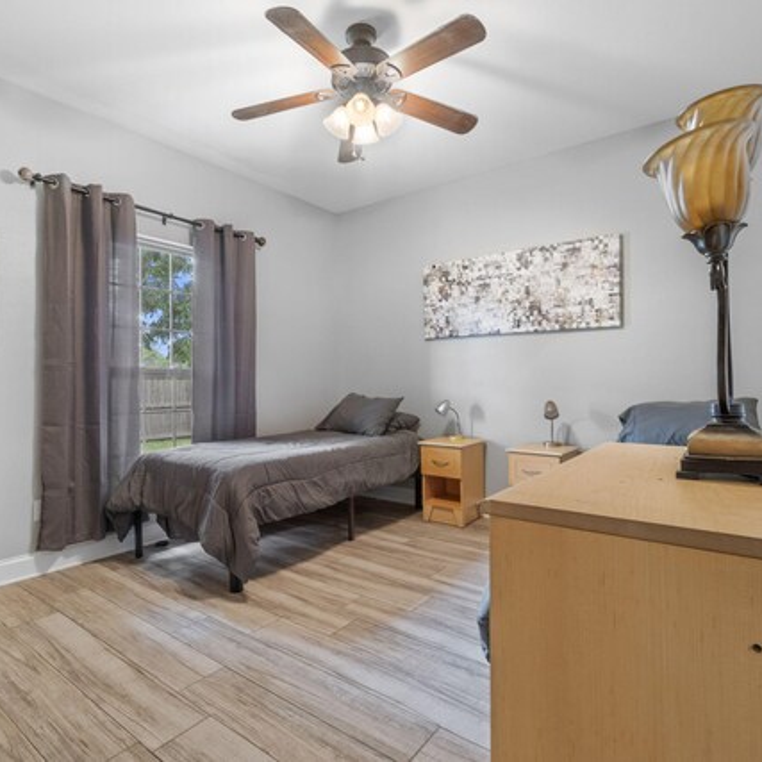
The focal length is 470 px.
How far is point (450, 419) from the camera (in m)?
3.762
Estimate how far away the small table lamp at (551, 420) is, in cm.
318.4
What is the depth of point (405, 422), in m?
3.777
